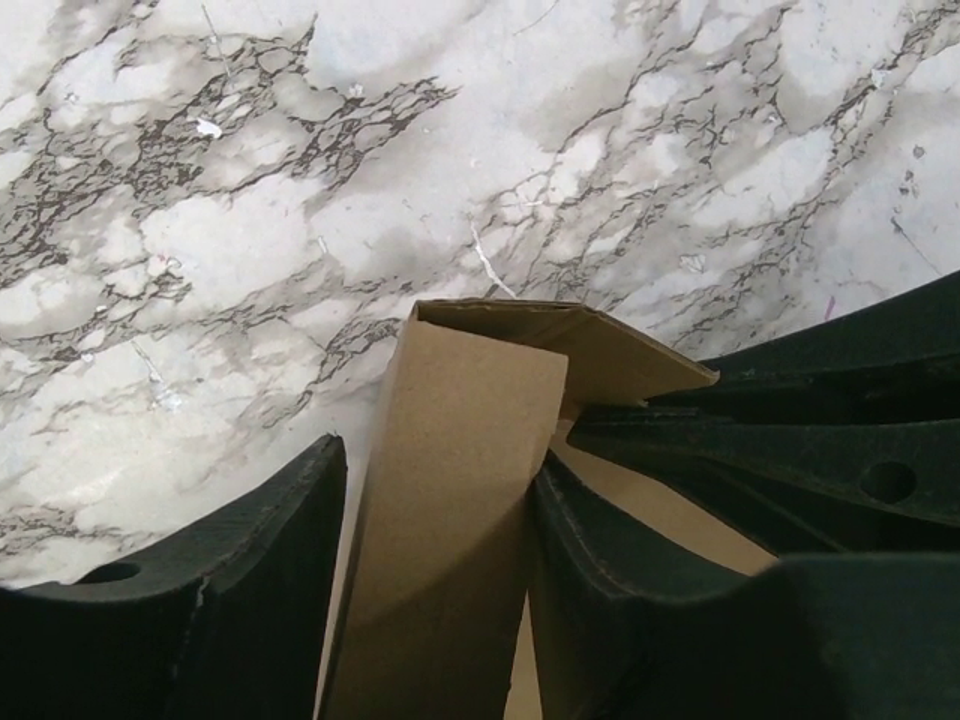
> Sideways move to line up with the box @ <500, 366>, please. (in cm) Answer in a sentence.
The sideways correction needed to align the end effector with the box @ <500, 366> is 1.4 cm to the right.
